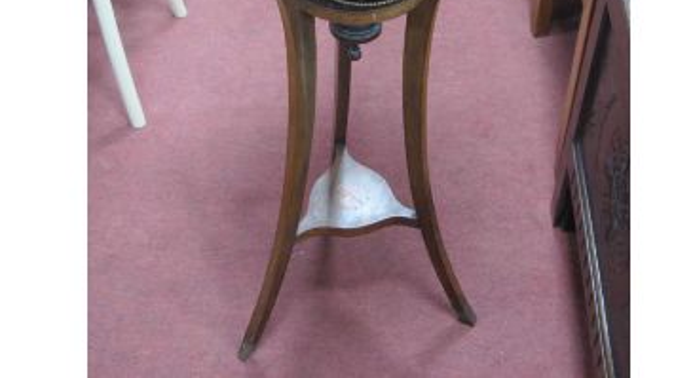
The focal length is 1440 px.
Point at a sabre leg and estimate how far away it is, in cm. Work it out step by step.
Position in the image: (293, 164)
Endpoints: (247, 358), (308, 16)
Apparent span = sqrt((308 - 247)**2 + (358 - 16)**2) = 347 px
Actual span ~ 47.2 cm
Depth = focal length * actual span / apparent span = 1440 * 47.2 / 347 = 195.9 cm
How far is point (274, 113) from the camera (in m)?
2.608
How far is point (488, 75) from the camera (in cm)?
272.7
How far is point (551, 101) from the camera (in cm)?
265.5
